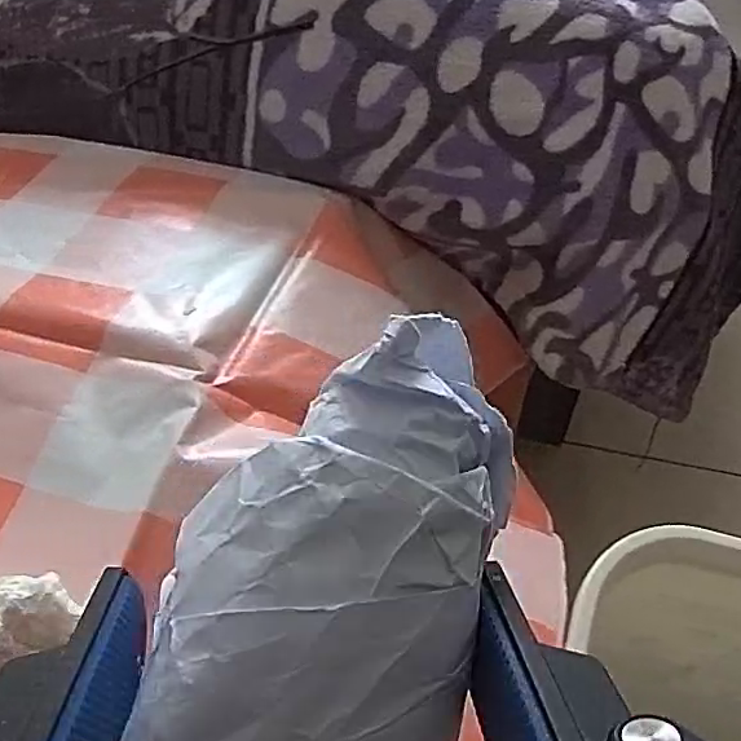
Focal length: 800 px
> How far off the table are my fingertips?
11.9 cm
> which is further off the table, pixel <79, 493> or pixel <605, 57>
pixel <605, 57>
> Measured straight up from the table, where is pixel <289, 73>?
2.6 cm
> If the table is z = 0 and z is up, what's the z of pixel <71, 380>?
0.0 cm
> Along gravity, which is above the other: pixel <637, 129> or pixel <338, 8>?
pixel <338, 8>
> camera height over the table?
24.1 cm
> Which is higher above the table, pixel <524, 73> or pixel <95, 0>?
pixel <95, 0>
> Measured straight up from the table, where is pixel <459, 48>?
4.7 cm
